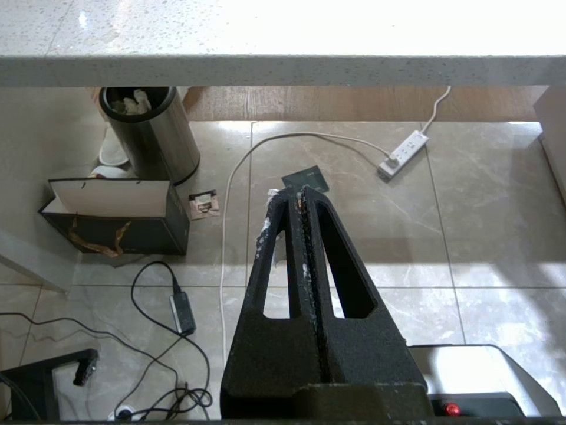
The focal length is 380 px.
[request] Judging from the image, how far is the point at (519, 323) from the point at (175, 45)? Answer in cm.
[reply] 112.6cm.
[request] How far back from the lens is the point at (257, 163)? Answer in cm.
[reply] 129.1cm.
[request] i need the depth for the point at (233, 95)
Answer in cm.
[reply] 143.8cm.
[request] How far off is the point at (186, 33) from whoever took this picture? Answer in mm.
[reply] 356mm.
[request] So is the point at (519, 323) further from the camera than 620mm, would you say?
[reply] Yes.
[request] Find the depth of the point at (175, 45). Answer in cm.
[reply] 35.0cm.
